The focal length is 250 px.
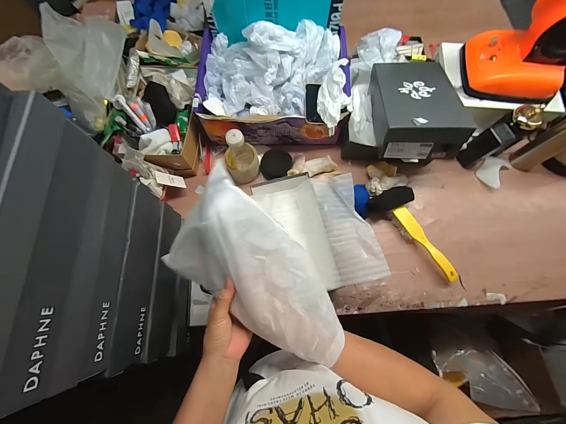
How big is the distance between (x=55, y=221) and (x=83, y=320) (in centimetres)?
12.3

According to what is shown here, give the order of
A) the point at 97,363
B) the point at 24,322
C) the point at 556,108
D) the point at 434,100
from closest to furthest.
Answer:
the point at 24,322, the point at 97,363, the point at 434,100, the point at 556,108

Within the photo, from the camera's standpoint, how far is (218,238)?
13.75 inches

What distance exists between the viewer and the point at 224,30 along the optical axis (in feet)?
2.448

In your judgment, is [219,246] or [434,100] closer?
[219,246]

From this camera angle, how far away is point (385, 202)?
2.225 ft

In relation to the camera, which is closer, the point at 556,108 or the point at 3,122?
the point at 3,122

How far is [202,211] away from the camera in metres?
0.352

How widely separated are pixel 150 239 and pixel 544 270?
93.5cm

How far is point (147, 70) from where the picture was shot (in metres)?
0.739

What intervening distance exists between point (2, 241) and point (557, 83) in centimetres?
104.6

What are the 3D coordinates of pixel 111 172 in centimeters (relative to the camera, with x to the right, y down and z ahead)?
(-25.5, -5.9, 37.0)

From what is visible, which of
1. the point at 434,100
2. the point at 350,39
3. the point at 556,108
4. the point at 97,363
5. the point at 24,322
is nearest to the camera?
the point at 24,322

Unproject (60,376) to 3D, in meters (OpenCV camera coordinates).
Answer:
(-0.239, 0.177, 0.268)

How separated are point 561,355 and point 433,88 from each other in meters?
1.025

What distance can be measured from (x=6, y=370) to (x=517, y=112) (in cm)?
99.8

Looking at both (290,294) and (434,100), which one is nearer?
(290,294)

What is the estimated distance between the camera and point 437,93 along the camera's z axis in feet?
1.966

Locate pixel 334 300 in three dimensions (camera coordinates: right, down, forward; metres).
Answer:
(0.129, 0.222, 0.624)

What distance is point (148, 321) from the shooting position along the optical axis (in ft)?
1.465

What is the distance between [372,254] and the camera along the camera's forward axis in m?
0.547

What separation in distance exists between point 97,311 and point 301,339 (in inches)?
10.80

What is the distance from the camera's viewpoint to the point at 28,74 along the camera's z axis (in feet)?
2.149
